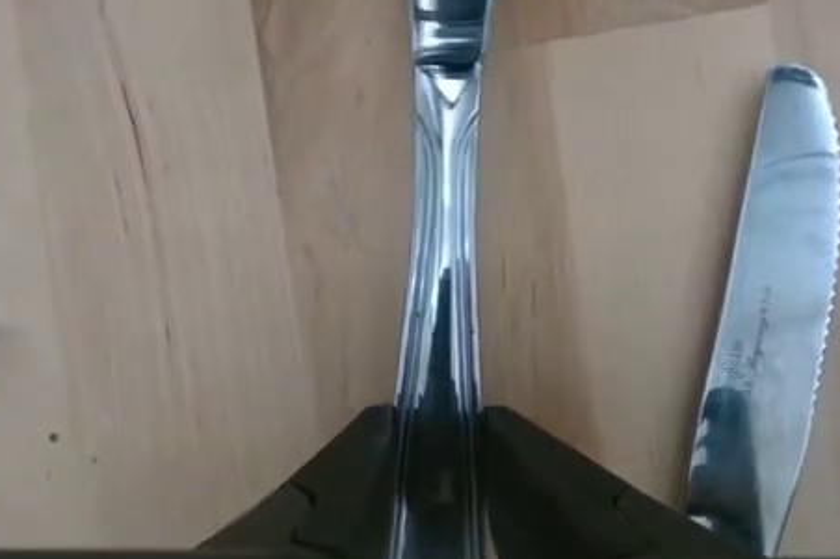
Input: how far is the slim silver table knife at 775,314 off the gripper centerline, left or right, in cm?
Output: 4.6cm to the right
